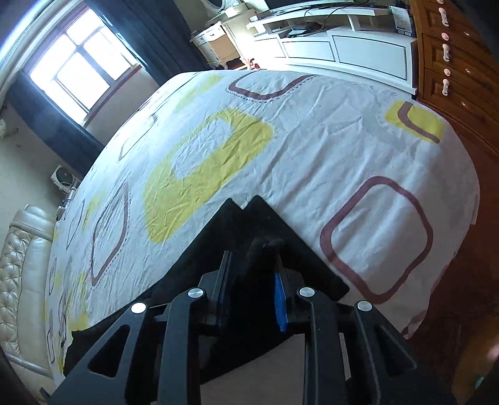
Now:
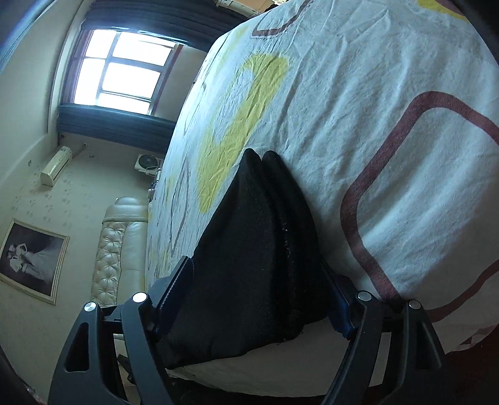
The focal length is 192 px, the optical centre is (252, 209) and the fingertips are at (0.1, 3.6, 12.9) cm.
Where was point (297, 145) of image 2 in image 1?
[282, 195]
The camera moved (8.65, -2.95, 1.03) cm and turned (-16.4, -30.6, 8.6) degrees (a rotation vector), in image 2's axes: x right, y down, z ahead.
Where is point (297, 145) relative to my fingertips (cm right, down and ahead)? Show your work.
Same point in image 1: (282, 195)
Lens distortion: small
Corrected for the turn = (282, 195) rotated by (16.4, 30.6, -8.6) degrees = (410, 107)
Parallax in x = 410 - 297 = 113 px
Pixels from centre = 410 - 252 = 158 px
Depth = (focal length × move right - pixels from centre × move ahead) / parallax = (192 × 8.65 - 158 × 1.03) / 113 = (1660.8 - 162.74) / 113 = 1498.06 / 113 = 13.3 cm
Right of the camera ≈ 3.3 cm
Down from the camera ≈ -4.8 cm
Offset = (right, down, depth) - fingertips = (3.3, -4.8, 13.3) - (0.1, 3.6, 12.9) = (3.2, -8.4, 0.4) cm
Between the fingers? no
